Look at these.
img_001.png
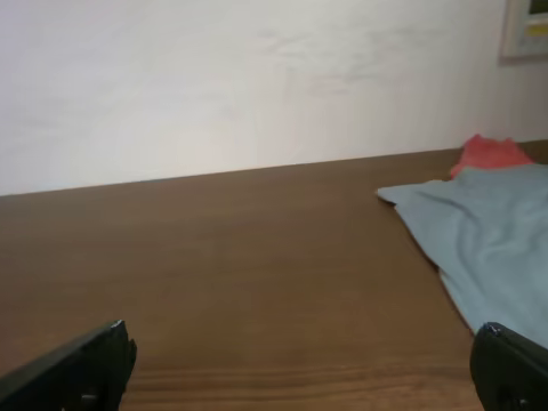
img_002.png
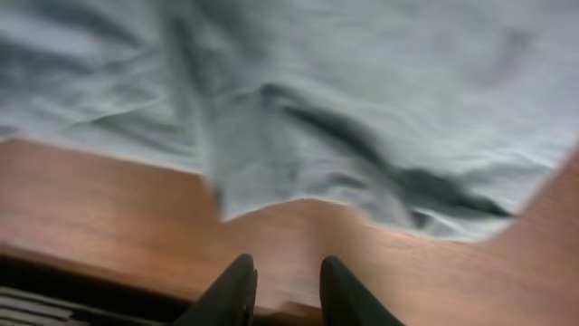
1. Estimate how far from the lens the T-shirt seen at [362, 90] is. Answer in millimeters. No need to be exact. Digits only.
147
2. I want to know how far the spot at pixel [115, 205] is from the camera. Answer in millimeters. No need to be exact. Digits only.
198
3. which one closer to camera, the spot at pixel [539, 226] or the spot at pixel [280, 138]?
spot at pixel [280, 138]
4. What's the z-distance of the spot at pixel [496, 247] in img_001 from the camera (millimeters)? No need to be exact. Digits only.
347
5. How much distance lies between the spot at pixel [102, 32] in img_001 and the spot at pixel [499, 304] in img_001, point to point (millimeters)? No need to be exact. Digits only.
594
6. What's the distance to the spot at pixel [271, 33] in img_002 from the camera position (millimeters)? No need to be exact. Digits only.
136
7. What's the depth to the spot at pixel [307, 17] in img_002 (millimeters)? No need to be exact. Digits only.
131
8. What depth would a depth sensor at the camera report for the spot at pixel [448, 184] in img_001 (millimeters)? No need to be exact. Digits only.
466
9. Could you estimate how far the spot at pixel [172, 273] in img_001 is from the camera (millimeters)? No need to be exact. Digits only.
413
